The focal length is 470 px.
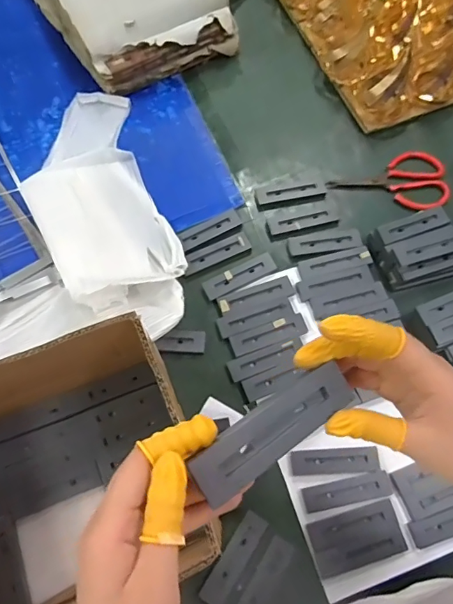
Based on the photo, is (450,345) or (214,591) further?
(450,345)

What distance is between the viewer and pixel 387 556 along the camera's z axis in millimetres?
559

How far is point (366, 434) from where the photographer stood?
0.904ft

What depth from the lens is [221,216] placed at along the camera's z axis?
71.4 centimetres

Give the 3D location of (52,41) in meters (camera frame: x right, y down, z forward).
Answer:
(-0.303, -0.454, 0.815)

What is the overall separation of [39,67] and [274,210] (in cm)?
47.8

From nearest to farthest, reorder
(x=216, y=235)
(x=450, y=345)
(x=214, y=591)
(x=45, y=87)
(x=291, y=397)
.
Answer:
(x=291, y=397) < (x=214, y=591) < (x=450, y=345) < (x=216, y=235) < (x=45, y=87)

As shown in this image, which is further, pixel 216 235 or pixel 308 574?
pixel 216 235

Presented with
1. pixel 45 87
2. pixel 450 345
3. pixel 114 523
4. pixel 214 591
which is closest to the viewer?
pixel 114 523

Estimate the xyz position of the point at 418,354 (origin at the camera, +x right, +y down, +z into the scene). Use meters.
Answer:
(0.112, 0.030, 0.273)

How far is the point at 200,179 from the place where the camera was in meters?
0.746

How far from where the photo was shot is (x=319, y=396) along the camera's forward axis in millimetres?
289

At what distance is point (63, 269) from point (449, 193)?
590 millimetres

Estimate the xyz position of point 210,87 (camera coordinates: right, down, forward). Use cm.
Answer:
(-2.8, -36.7, 80.0)

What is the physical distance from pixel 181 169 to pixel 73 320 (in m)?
0.298

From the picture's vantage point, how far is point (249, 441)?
0.274 m

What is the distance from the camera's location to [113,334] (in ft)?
1.987

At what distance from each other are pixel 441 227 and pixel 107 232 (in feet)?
1.581

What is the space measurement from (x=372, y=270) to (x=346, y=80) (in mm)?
344

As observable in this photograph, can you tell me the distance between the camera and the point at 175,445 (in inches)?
9.95

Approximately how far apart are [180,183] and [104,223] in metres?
0.149

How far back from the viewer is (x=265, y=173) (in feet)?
2.425

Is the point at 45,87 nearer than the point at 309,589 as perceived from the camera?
No
